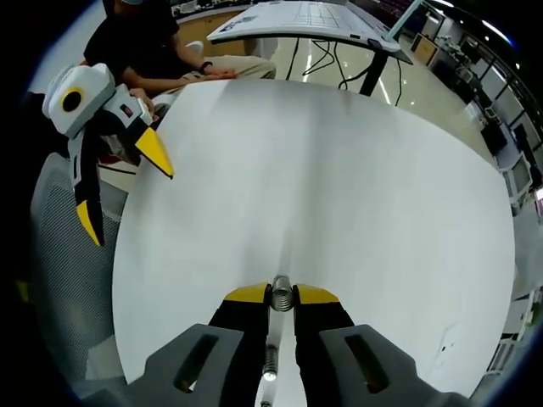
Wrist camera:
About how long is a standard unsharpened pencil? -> about 19 cm
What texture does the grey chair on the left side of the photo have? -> a fine mesh
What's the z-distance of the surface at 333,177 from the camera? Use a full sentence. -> From where the picture was taken, the surface at 333,177 is about 9.0 inches away.
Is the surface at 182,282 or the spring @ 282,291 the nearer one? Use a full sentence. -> The nearer to the camera, of the surface at 182,282 and the spring @ 282,291, is the spring @ 282,291.
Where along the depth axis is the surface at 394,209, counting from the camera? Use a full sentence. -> The surface at 394,209 is at a depth of 8.5 inches.
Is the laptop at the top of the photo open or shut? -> open
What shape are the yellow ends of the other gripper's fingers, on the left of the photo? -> pointed, roughly triangular
